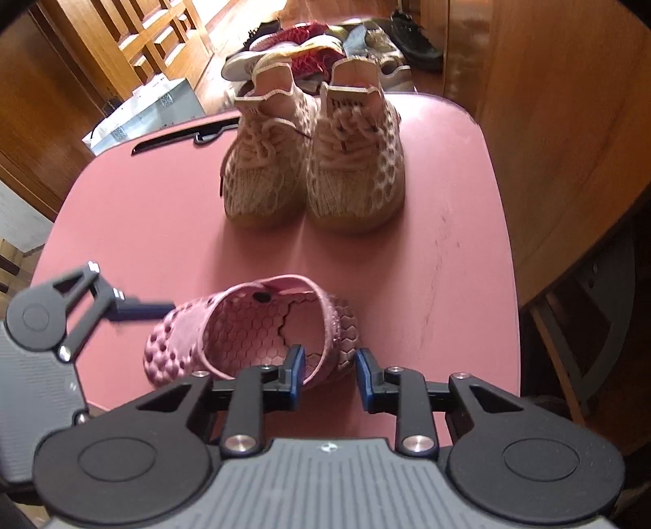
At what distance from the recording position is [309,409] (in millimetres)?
174

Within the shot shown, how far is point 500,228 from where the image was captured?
0.649ft

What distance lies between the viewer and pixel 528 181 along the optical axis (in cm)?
22.9

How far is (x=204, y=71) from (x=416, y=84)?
866 mm

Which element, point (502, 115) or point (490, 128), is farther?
point (490, 128)

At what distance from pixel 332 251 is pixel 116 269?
0.727 feet

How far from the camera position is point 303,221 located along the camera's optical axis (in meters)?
0.229

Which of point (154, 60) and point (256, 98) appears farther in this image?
point (154, 60)

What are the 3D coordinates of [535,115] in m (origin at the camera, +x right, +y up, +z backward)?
(0.178, 0.143, -0.187)

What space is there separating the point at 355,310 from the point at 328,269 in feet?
0.115

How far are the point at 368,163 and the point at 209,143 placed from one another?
0.672ft

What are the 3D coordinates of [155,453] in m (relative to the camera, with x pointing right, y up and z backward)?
(-0.035, -0.035, -0.047)

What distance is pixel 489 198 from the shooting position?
209 millimetres

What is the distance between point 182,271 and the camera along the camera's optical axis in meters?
0.234

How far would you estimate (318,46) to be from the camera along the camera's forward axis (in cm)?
65.5

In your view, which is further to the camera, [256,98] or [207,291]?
[207,291]

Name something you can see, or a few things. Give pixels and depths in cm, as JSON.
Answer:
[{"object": "rounded pink table", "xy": [447, 244], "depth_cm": 20.1}]

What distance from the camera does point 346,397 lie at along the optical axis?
0.173m
